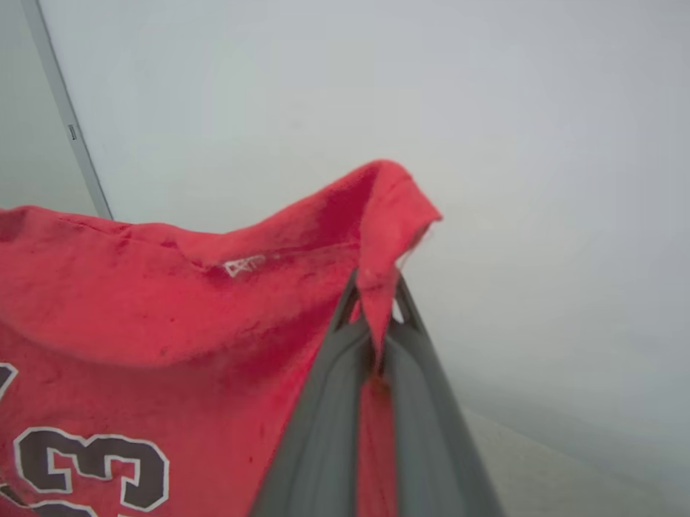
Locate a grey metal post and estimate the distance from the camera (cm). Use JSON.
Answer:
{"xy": [71, 121], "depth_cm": 95.7}

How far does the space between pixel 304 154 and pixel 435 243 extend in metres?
0.258

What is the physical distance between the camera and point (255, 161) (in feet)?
2.180

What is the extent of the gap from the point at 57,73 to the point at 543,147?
1098 mm

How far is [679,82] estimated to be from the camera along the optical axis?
12.22 inches

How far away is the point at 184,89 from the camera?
2.261 feet

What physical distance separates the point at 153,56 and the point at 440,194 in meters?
0.610

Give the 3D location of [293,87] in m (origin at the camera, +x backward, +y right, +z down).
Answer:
(-0.555, -0.078, -0.263)

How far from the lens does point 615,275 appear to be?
0.410 meters

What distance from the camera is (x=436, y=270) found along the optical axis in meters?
0.547

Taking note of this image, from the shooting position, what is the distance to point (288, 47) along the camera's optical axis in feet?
1.747

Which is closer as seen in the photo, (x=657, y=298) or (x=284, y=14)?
(x=657, y=298)

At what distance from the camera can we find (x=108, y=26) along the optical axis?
0.733m

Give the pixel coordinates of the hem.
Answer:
(381, 214)

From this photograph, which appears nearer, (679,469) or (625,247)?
(625,247)

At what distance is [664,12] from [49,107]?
3.934ft

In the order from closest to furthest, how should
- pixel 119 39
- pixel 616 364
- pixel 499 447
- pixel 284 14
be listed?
1. pixel 499 447
2. pixel 616 364
3. pixel 284 14
4. pixel 119 39

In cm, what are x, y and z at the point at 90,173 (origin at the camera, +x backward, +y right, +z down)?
(-103.5, -70.5, -23.6)

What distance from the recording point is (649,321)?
16.06 inches
